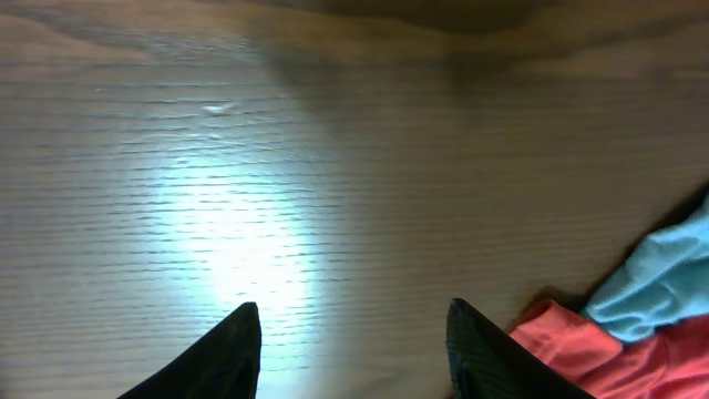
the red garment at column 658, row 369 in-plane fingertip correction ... right: 7.0 inches, down: 4.1 inches
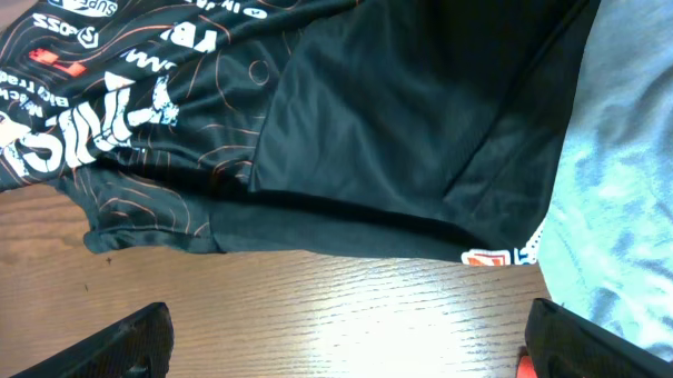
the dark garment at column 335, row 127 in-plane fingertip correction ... left: 0.3 inches, up: 0.7 inches
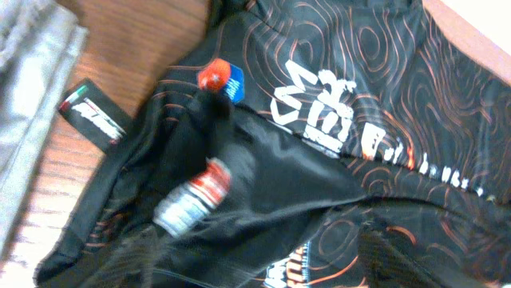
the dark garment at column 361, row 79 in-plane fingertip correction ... right: 4.3 inches, up: 0.5 inches
